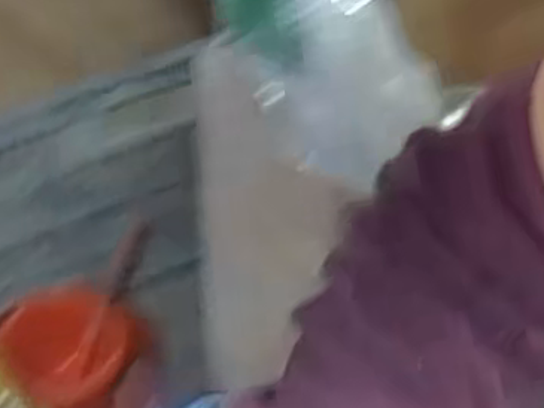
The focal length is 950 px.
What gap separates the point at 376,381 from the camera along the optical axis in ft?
1.002

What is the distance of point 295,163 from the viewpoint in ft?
1.745

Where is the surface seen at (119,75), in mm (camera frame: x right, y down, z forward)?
(-118, -100, 724)

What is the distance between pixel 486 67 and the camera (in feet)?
1.820

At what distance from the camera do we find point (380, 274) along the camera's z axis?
33.2cm

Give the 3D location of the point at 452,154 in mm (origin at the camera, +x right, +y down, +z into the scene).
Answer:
(61, -17, 335)

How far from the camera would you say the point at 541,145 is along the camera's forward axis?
0.299 m

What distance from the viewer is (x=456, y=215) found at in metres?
0.325

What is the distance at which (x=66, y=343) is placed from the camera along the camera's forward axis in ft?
2.671

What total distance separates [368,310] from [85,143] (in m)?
0.474

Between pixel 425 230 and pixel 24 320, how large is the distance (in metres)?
0.545

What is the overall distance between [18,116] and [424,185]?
44.9 centimetres

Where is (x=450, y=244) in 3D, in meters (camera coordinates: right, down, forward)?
(0.059, 0.014, 0.324)

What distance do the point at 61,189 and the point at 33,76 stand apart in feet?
0.394

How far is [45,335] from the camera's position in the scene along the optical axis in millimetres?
807

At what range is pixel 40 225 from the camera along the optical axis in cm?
80.2
